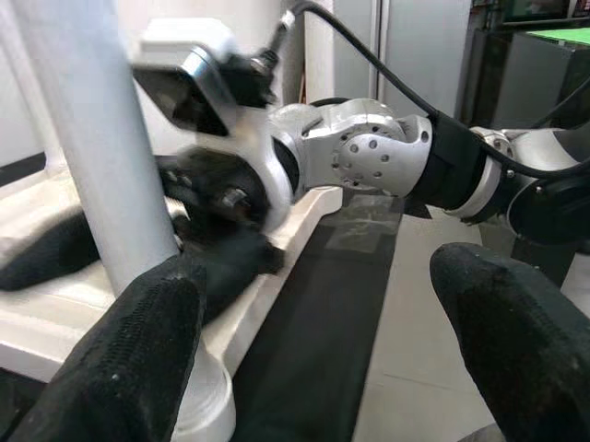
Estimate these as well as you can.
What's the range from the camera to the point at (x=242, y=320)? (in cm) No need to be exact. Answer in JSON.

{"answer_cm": 29}

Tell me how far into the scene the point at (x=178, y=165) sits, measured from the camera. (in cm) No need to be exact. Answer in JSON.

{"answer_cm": 19}

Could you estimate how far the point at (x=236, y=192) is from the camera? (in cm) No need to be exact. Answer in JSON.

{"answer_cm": 19}

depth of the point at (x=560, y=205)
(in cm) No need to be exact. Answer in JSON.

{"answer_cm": 23}

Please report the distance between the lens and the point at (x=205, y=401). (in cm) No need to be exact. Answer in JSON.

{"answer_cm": 23}

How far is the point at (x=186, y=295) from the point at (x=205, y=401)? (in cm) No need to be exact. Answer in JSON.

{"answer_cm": 18}

